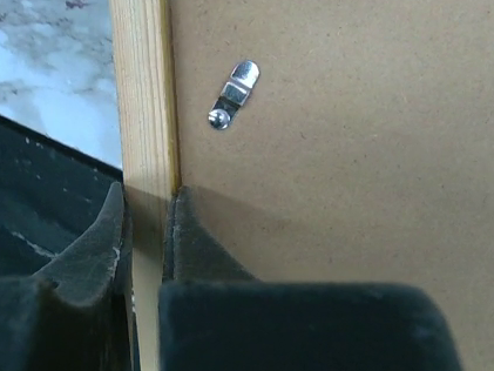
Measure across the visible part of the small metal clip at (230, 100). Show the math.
True span ≈ 2.3 cm
Edges: (215, 128), (253, 62)
Span in the image = √((253 − 215)² + (128 − 62)²) = 76 px
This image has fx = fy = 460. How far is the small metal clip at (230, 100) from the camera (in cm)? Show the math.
Distance from the camera = focal length × true span / span in the image = 460 × 2.3 / 76 = 13.9 cm
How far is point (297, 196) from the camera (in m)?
0.14
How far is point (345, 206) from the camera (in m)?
0.14
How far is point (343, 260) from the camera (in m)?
0.14
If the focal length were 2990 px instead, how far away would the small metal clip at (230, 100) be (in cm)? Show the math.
Distance from the camera = focal length × true span / span in the image = 2990 × 2.3 / 76 = 90.5 cm
